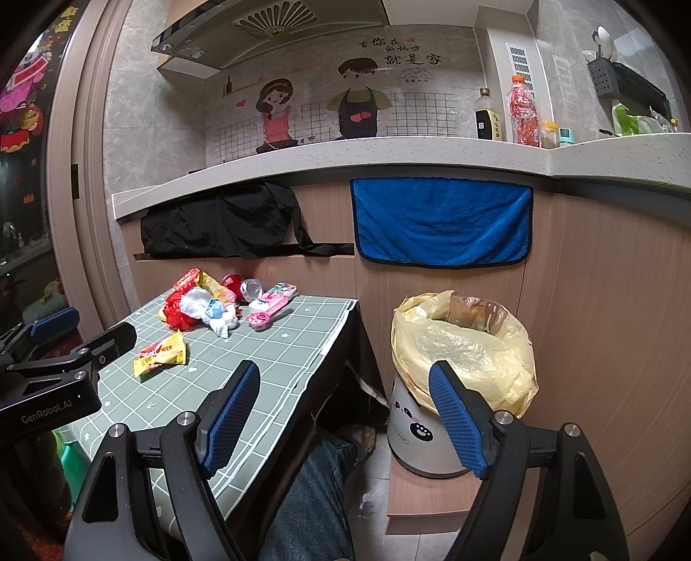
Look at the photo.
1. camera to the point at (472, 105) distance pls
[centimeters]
Around 76.0 cm.
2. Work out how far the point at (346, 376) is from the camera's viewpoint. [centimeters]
63.1 cm.
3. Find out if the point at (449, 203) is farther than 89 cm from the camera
no
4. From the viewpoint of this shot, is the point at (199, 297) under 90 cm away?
yes
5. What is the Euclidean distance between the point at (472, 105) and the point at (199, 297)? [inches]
Roughly 44.1 in.
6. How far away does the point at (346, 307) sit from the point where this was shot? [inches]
Around 21.0 in.
